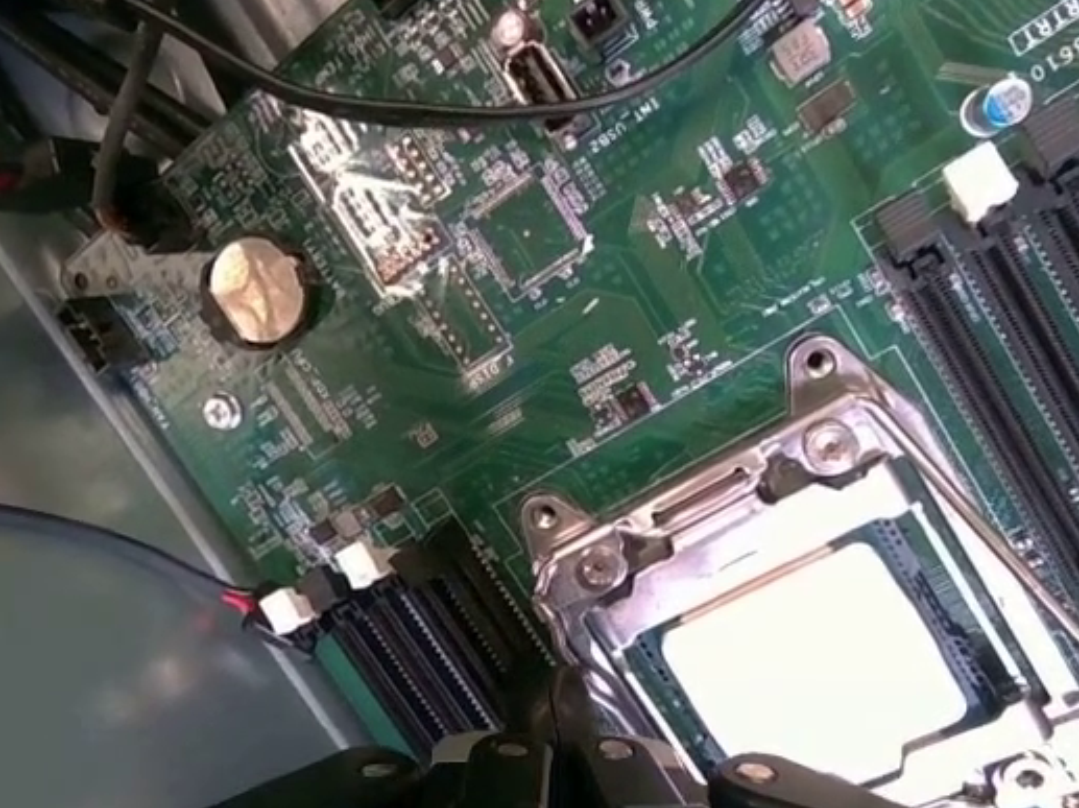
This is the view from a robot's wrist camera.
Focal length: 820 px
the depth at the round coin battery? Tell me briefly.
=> I'd say 0.157 m.
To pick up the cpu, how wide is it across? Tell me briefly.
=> 0.043 m, roughly.
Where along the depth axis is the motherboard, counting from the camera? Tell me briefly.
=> Its depth is about 0.153 m.
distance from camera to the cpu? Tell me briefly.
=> 0.147 m, roughly.
